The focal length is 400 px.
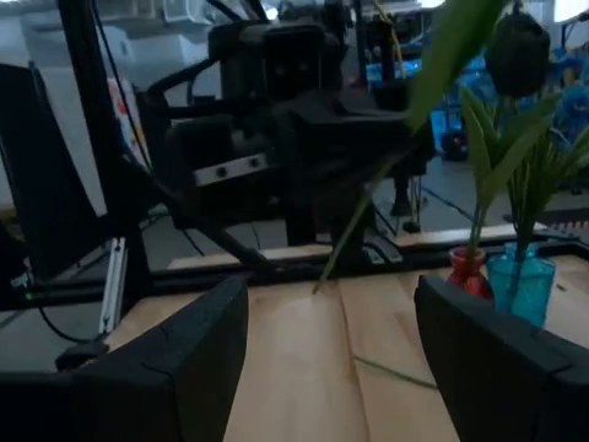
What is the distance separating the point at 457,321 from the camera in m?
0.082

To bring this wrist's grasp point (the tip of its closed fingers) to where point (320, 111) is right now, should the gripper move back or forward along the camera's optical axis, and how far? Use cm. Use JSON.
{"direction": "forward", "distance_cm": 12.1}

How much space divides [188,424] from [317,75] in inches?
9.82

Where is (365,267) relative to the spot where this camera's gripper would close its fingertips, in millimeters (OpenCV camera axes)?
(104, 56, 541)

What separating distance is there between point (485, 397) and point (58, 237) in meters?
3.745

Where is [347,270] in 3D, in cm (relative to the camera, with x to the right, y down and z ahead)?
(8.8, 8.1, 65.4)

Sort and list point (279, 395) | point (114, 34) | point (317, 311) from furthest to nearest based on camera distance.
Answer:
point (114, 34), point (317, 311), point (279, 395)

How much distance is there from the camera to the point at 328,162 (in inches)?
8.91

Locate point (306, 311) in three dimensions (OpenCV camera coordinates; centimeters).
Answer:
(1.6, 12.6, 55.6)

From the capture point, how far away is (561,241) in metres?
0.643

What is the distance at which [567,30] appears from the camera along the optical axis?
178.02 inches

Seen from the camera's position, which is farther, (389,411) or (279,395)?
(279,395)

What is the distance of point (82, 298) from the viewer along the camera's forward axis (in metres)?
0.679

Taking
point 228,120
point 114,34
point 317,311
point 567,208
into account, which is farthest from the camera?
point 114,34

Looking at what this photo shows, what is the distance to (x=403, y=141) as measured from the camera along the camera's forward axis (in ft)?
0.643

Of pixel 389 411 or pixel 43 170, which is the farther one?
pixel 43 170

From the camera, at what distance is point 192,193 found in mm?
219

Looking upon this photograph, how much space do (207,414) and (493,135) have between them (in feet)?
1.056

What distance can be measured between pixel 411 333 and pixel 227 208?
12.83 inches

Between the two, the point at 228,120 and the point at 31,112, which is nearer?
the point at 228,120

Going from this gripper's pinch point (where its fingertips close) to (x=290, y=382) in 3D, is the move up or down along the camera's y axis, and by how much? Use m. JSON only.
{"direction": "down", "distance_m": 0.149}

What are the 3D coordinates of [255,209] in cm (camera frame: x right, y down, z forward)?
(-2.4, -0.7, 24.6)

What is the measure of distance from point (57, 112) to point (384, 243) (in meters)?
3.540

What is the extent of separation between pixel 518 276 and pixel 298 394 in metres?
0.270

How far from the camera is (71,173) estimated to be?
345.0cm

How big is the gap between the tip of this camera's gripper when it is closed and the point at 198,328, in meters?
0.046

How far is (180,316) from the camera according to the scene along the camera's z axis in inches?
3.12
